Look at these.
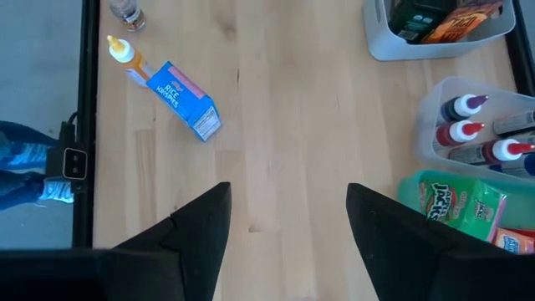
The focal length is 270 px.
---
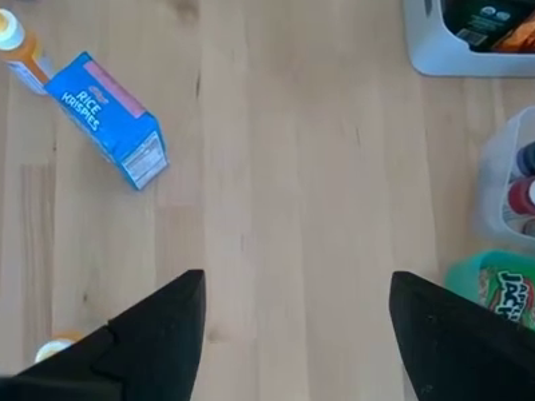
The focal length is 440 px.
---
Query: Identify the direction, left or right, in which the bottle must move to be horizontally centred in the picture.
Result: right
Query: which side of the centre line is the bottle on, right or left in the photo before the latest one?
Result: right
